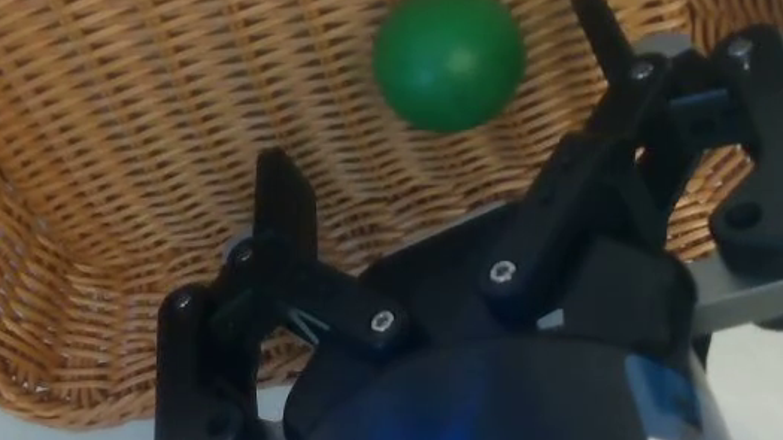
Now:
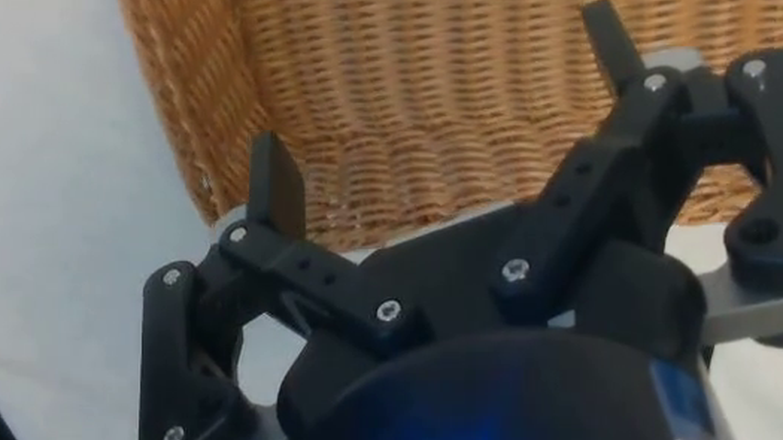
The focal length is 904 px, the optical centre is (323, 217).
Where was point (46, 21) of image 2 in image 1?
out of view
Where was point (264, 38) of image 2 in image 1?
[21, 161]
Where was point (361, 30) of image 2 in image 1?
[138, 133]
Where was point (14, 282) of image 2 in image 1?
out of view
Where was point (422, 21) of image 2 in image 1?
[210, 111]
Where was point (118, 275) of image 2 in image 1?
out of view
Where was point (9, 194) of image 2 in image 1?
out of view
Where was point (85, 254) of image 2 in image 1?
out of view
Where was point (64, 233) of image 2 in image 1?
out of view
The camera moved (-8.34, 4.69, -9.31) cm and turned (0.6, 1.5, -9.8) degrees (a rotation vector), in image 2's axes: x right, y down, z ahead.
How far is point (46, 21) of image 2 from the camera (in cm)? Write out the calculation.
Same point in image 1: out of view, so can't triangulate
Depth by eye ≈ 43.4 cm
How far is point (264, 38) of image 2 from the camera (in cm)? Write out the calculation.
Same point in image 1: (21, 161)
Lens distortion: small
Corrected for the turn = (21, 161) rotated by (-0.6, -1.5, 9.8) degrees = (8, 117)
Disparity in x = 8 - 264 = -256 px
Pixels from centre = 8 - 323 = -315 px
Depth = (focal length · move right - pixels from centre · move ahead) / disparity = (904 · (-8.34) - (-315) · (-9.31)) / (-256) = (-7539.36 - 2932.65) / (-256) = -10472.01 / (-256) = 40.9 cm
